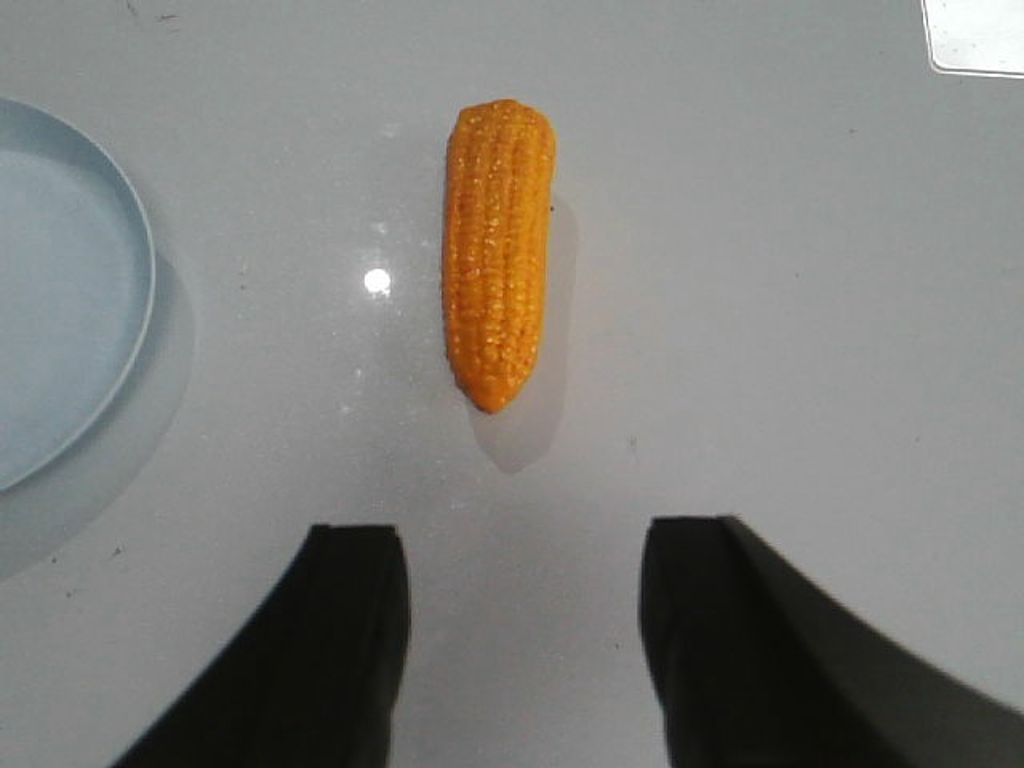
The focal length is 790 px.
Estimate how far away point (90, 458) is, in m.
0.314
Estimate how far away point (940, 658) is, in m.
0.276
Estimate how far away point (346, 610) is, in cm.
8.7
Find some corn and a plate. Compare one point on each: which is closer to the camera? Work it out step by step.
Corn: at (503, 140), depth ≈ 32.2 cm
Plate: at (76, 240), depth ≈ 35.8 cm
Compare the depths: 32.2 < 35.8
Closer to the camera: corn
